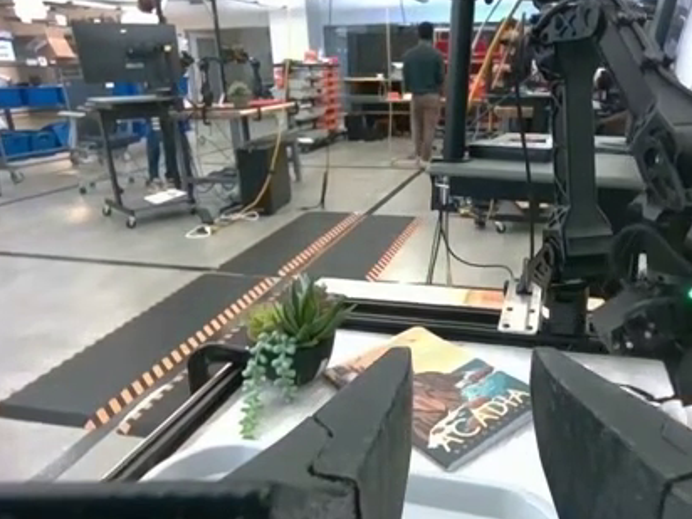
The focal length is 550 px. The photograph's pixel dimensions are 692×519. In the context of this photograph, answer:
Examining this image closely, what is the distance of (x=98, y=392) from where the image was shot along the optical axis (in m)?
2.520

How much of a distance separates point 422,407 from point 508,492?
7.68 inches

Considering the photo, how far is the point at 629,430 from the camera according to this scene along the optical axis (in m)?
0.065

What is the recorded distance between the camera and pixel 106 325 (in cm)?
314.3

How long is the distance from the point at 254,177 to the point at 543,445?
512.9 cm

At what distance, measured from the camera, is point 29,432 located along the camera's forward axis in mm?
2299

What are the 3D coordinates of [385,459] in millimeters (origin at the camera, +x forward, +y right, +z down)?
(71, 5, 27)

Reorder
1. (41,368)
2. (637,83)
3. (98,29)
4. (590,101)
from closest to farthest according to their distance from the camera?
(637,83) → (590,101) → (41,368) → (98,29)

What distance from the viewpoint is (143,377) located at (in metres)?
2.602

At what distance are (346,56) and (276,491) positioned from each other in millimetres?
6081

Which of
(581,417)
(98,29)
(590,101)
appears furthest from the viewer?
(98,29)

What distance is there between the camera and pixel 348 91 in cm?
583.1

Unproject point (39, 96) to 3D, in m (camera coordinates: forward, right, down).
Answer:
(5.603, -2.854, -1.530)

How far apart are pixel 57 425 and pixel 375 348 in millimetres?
2003

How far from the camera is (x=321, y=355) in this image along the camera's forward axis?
70.3 centimetres

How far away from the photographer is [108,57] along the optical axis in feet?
15.597

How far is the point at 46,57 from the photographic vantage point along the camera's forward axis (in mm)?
5548

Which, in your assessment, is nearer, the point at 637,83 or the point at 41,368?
the point at 637,83

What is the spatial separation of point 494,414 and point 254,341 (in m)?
0.311

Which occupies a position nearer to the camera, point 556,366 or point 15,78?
point 556,366

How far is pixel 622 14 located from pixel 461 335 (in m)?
0.494

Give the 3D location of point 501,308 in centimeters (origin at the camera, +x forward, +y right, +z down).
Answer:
(88.4, 26.1, 8.2)

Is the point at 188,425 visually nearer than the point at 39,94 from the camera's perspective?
Yes
